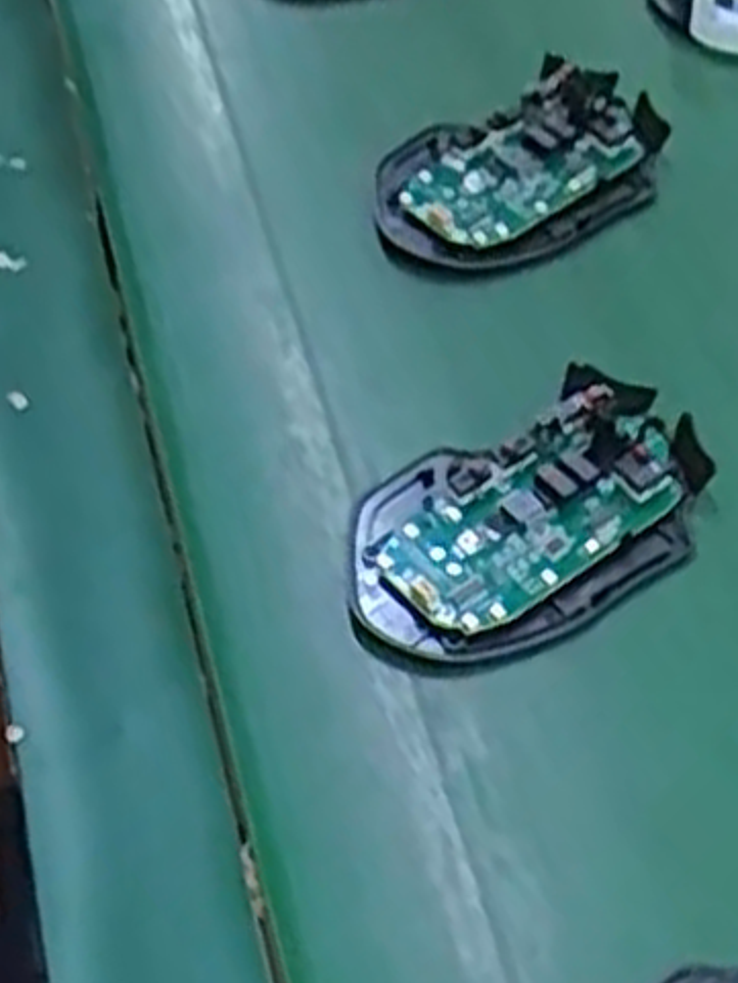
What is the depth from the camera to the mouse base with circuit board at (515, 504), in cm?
42.8
